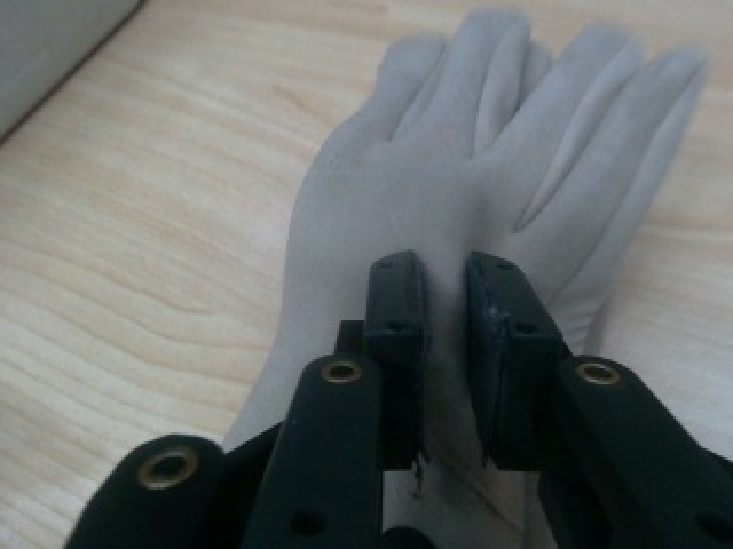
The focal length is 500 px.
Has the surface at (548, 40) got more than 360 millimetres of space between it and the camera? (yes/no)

no

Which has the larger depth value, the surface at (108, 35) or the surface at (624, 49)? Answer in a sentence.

The more distant is the surface at (108, 35).

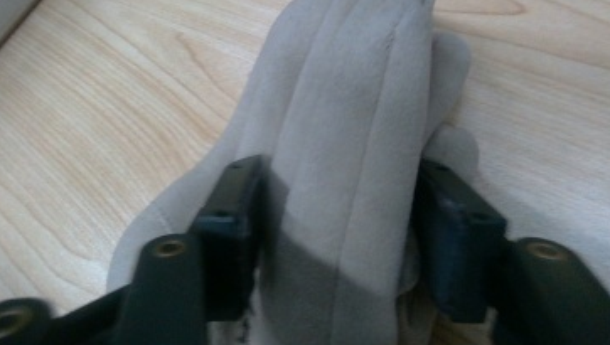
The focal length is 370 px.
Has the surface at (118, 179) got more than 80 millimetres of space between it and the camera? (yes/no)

yes

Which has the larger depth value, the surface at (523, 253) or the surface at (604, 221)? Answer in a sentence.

The more distant is the surface at (604, 221).

